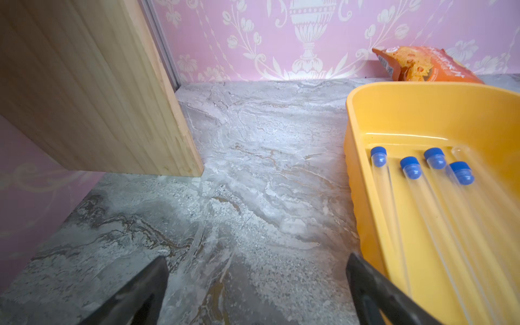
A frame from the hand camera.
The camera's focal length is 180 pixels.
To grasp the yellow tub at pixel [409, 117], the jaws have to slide right.
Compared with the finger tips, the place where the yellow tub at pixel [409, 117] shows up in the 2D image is higher.
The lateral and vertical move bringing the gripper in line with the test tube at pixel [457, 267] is 15.2 centimeters to the right and 4.3 centimeters down.
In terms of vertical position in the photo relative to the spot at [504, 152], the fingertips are further down.
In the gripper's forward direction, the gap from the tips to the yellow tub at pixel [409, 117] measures 16.6 centimeters.
